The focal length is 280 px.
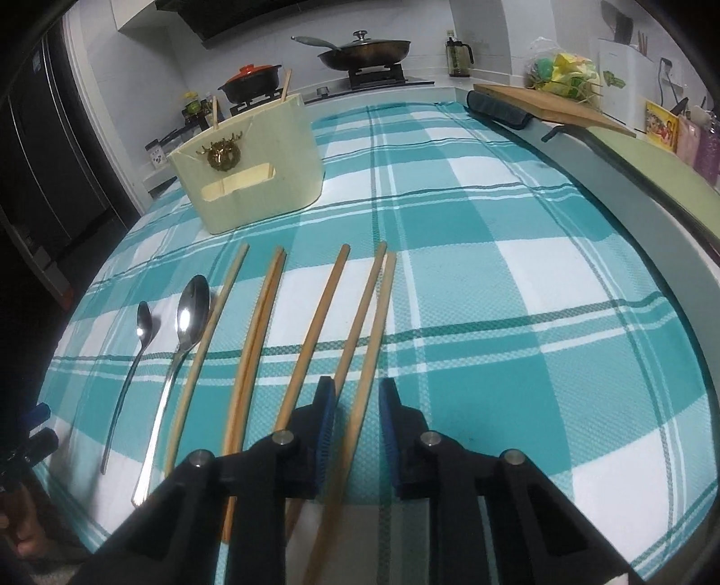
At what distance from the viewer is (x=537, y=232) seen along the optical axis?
196mm

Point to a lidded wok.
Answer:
(364,49)

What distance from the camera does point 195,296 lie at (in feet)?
0.671

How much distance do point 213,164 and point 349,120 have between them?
0.454 meters

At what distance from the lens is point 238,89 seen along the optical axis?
666 mm

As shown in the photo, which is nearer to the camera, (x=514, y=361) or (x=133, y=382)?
(x=514, y=361)

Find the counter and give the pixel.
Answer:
(665, 251)

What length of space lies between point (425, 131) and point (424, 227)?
0.312 metres

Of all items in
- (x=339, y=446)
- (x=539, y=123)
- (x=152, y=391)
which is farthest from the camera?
(x=539, y=123)

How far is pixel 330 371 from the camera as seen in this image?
0.530ft

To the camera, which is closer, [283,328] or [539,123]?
[283,328]

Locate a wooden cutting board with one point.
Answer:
[553,105]

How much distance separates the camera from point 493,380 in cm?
13.4

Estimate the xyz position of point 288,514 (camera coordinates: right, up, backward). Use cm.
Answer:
(-3.4, -10.3, -11.0)

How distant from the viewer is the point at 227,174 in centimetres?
25.1

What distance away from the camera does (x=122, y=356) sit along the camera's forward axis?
21.4 centimetres

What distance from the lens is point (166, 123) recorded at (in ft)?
2.387

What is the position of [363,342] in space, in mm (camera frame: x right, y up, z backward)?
(5, -19, -170)

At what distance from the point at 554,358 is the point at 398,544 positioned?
0.131 metres

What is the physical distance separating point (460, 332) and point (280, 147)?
0.788ft
